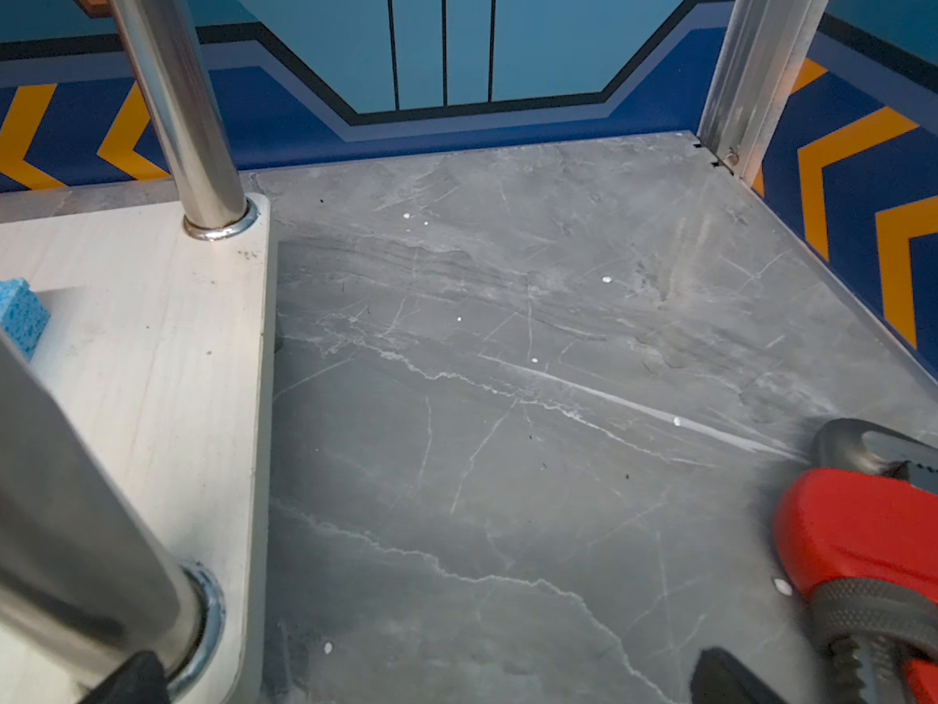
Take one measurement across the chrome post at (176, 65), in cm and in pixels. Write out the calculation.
Physical span ≈ 2.1 cm
Edges: (137, 80), (199, 58)
Span in the image = √((199 - 137)² + (80 - 58)²) = 66 px
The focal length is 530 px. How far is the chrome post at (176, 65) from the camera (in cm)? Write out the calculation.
Depth = focal length × physical span / span in the image = 530 × 2.1 / 66 = 16.9 cm
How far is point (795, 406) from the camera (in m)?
0.23
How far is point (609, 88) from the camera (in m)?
0.42
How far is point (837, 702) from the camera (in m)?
0.16
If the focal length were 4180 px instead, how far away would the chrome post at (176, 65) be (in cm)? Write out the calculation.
Depth = focal length × physical span / span in the image = 4180 × 2.1 / 66 = 133.0 cm
